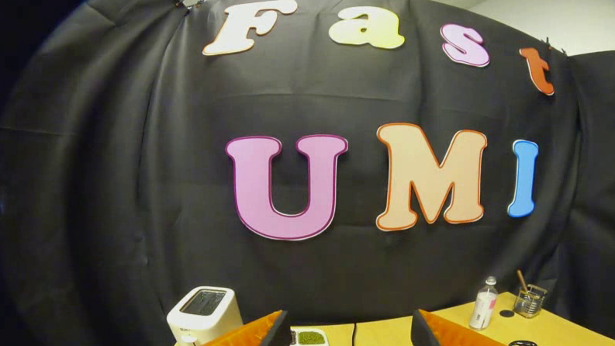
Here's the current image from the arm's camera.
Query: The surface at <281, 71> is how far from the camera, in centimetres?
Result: 62.2 cm
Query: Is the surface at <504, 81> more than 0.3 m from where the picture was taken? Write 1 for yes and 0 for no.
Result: 1
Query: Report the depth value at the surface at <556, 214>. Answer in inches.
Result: 22.4 in
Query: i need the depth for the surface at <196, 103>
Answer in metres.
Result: 0.635 m
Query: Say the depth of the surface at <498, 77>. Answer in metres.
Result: 0.593 m
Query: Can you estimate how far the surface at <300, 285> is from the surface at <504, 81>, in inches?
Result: 38.7 in
